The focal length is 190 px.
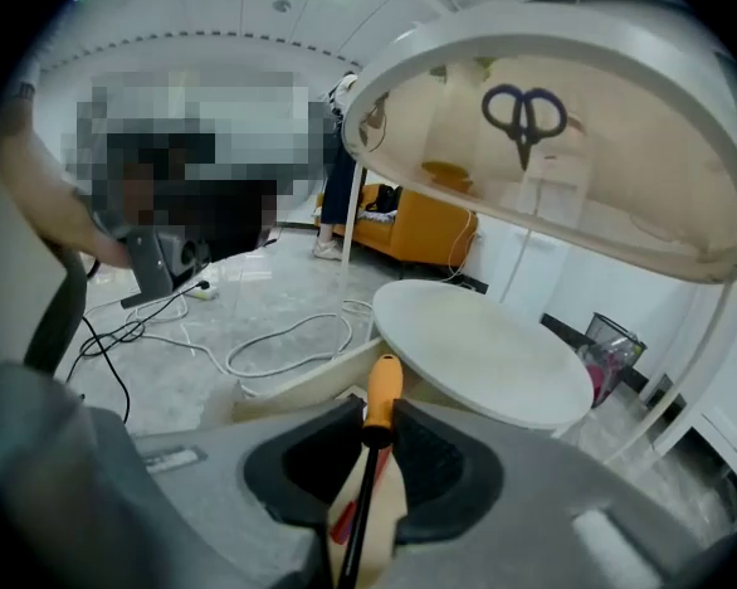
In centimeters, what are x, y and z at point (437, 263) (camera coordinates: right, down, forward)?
(44.0, -20.2, 117.1)

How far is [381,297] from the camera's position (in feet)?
1.124

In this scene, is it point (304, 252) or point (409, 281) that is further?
point (304, 252)

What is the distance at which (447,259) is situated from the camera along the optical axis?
1.197 m

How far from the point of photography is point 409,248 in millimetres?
1021

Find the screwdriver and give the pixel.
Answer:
[380, 385]

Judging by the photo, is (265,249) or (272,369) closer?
(272,369)

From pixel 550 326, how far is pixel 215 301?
1653 mm

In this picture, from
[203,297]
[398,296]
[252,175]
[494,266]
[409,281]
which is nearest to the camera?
[252,175]

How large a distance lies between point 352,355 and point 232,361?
330 mm

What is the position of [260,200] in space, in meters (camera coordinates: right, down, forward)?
(-0.075, -0.065, 0.116)

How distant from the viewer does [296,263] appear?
1139mm

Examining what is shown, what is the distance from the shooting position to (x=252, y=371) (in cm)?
36.1

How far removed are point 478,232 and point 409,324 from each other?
1.276m

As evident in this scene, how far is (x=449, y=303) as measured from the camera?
0.382 meters

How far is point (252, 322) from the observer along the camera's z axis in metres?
0.521

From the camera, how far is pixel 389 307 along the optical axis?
0.309 meters

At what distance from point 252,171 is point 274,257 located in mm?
1259
